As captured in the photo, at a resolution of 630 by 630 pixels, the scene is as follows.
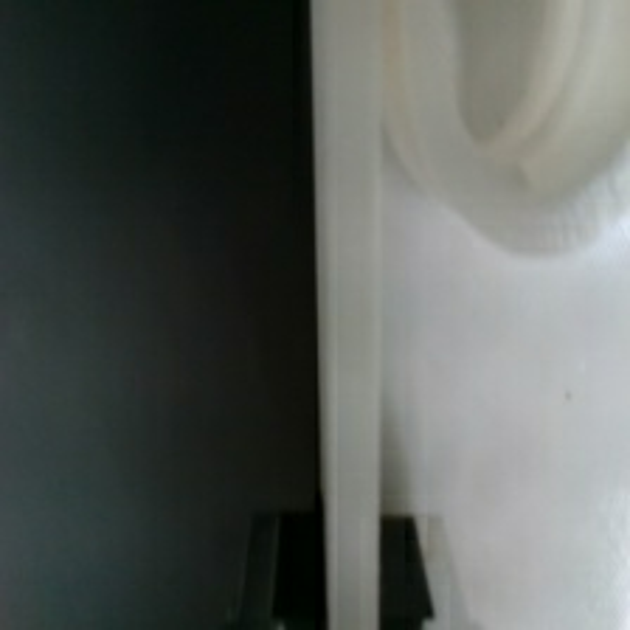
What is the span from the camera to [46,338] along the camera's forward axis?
9.8 cm

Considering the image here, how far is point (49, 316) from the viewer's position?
3.80 inches

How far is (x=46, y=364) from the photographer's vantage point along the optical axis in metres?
0.099

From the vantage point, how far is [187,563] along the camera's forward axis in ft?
0.382

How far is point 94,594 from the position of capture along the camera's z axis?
0.118 metres

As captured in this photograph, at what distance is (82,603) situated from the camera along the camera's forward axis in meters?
0.118

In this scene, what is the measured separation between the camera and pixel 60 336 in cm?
9.8
